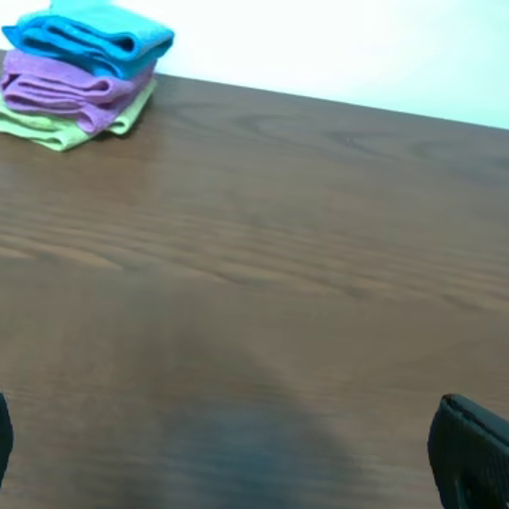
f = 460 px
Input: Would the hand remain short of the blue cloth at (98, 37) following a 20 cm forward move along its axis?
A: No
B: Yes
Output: B
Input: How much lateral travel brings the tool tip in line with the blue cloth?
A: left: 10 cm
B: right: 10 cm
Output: A
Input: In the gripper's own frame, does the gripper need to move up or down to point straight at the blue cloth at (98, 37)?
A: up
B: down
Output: A
